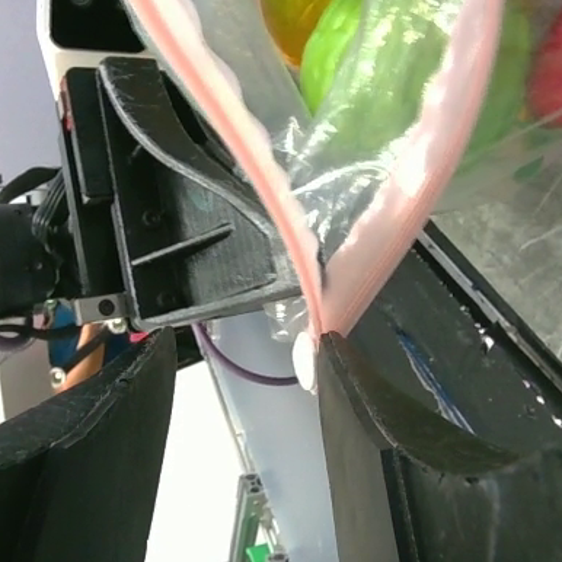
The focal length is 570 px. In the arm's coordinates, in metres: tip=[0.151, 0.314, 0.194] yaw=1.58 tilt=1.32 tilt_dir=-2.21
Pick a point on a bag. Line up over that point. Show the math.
Bag: at (454, 54)
Where the gripper would land: right of the image
Error right in the image ~ 0.025 m, ignoring height (the point only appears left of the landing spot because of the viewpoint)
Error up in the image ~ 0.069 m
Image right, in the arm's axes = (cos(yaw), sin(yaw)) = (cos(1.58), sin(1.58)) = (-0.009, 1.000)
Image up, in the arm's axes = (-sin(yaw), cos(yaw)) = (-1.000, -0.009)
Move = error right * image right + error up * image up = 0.025 * (-0.009, 1.000) + 0.069 * (-1.000, -0.009) = (-0.069, 0.024) m
New position = tip + move = (0.151, 0.314) + (-0.069, 0.024) = (0.082, 0.338) m
Distance to move = sqrt((-0.069)**2 + 0.024**2) = 0.073 m
Lined up before moving (within 0.02 m)? 0.073 >= 0.02, so no
